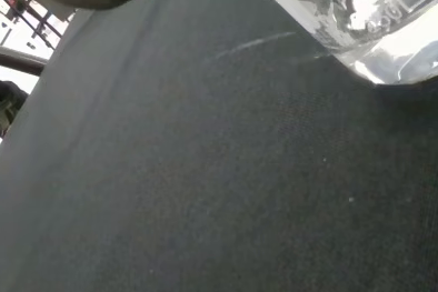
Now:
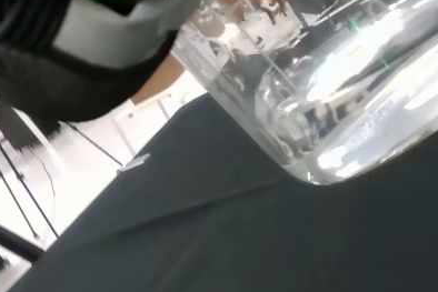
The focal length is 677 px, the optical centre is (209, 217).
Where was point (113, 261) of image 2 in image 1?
[99, 33]
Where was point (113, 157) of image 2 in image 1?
out of view
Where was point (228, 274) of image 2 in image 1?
out of view
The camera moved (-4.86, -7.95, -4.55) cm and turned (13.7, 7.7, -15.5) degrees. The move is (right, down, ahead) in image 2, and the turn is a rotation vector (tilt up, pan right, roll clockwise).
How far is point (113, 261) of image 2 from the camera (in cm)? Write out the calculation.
Same point in image 1: (99, 33)
Lens distortion: small
Corrected for the turn = (99, 33) rotated by (-13.7, -7.7, 15.5) degrees = (42, 161)
Disparity in y = 161 - 261 = -100 px
Pixels from centre = 161 - 217 = -56 px
Depth = (focal length * move down - pixels from centre * move ahead) / disparity = (677 * (-7.95) - (-56) * (-4.55)) / (-100) = (-5382.15 - 254.8) / (-100) = -5636.95 / (-100) = 56.4 cm
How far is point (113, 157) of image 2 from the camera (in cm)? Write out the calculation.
Same point in image 1: out of view, so can't triangulate
Estimated depth: about 461.9 cm
